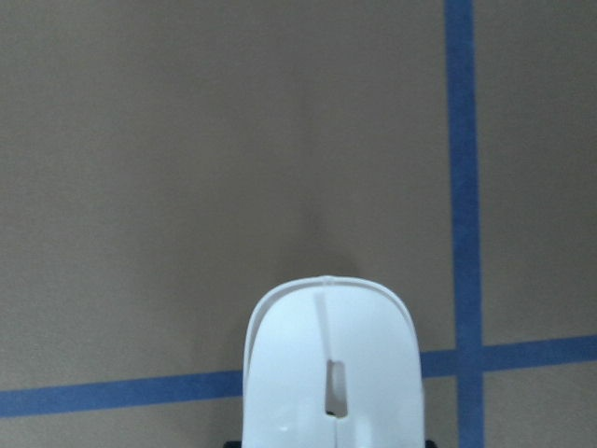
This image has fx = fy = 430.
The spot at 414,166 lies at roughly 158 millimeters from the camera.
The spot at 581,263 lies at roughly 163 millimeters from the camera.
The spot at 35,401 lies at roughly 162 millimeters from the camera.
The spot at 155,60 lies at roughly 151 millimeters from the camera.
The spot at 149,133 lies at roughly 153 millimeters from the camera.
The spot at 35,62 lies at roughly 149 millimeters from the camera.
